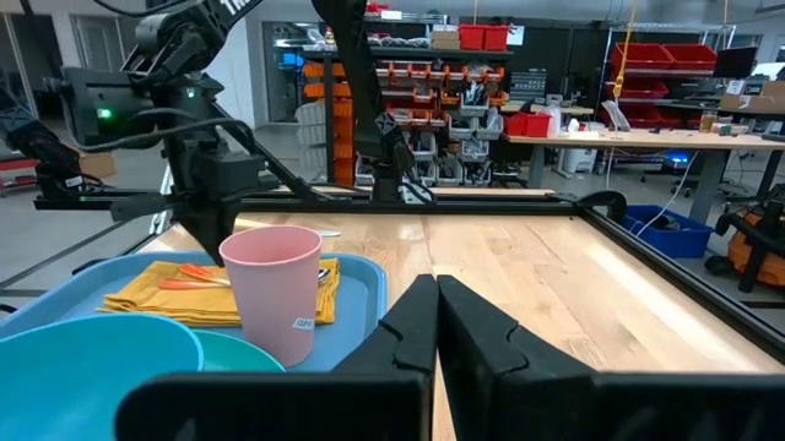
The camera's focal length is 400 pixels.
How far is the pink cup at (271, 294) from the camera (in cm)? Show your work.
Real size ≈ 6.3 cm
Opposite edges: (233, 291), (315, 298)
Apparent size = √((315 - 233)² + (298 - 291)²) = 82 px
Distance from the camera = focal length × real size / apparent size = 400 × 6.3 / 82 = 30.7 cm
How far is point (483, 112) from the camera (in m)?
1.989
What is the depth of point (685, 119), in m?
3.314
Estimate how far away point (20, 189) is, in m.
3.237
